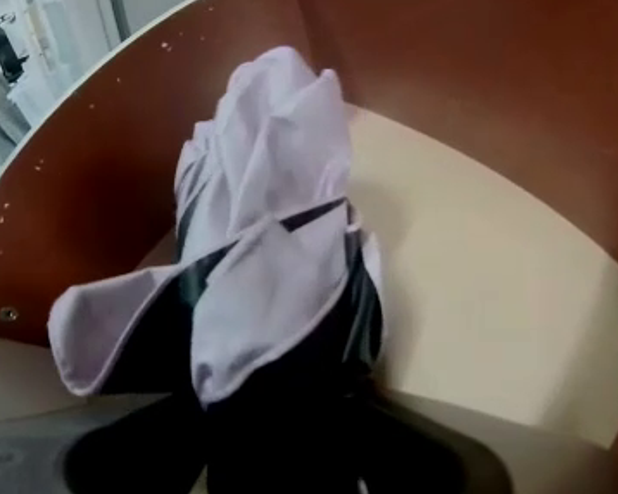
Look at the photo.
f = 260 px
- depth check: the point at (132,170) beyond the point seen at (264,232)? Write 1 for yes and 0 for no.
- 1
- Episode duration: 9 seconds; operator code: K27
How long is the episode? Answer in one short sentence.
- The episode lasts 9 seconds.
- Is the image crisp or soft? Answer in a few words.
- Somewhat soft and blurry
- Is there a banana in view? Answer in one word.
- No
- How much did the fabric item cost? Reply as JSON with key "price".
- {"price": "can't tell from the photo"}
